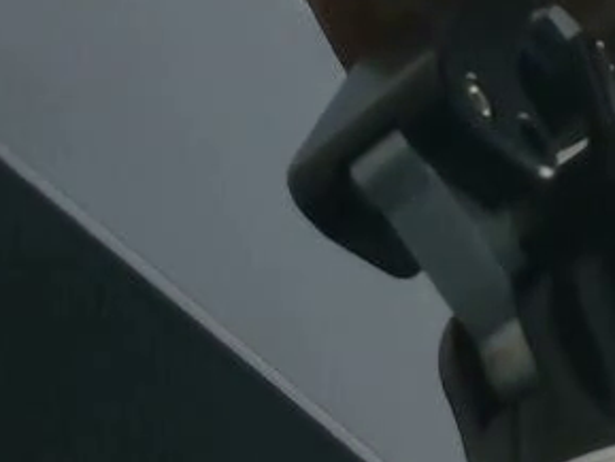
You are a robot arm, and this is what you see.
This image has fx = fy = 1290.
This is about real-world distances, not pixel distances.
Operator: Point column 79, row 262 and point column 196, row 335: distance? Roughly is fine. Tell me briefly.
Robot: Around 124 mm.
Operator: At what distance from the camera does point column 79, row 262 appear? Roughly is fine. Tell me briefly.
Robot: Around 1210 mm.
Operator: what depth is point column 150, row 54 at
Roughly is fine. Tell me briefly.
Robot: The depth is 1086 mm.
Operator: How far is point column 156, row 207 to point column 150, row 54? Roughly is fine. Tell me briefly.
Robot: It's about 146 mm.
